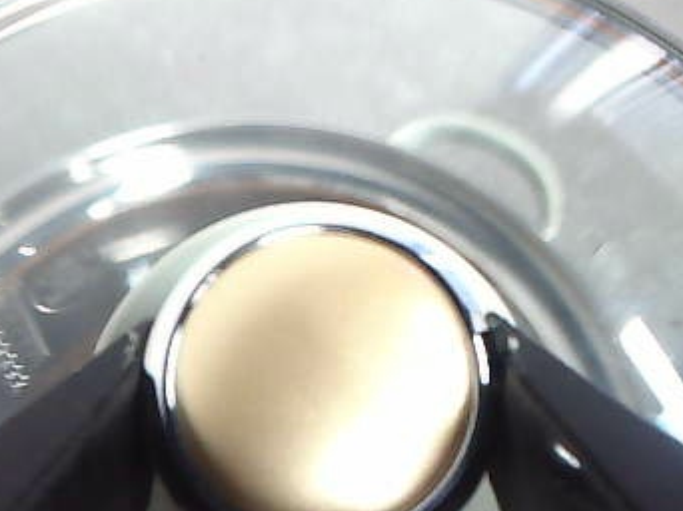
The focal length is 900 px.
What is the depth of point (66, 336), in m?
0.197
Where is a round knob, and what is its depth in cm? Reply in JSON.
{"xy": [326, 352], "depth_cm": 10.6}
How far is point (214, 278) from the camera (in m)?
0.110
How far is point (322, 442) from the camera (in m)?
0.102
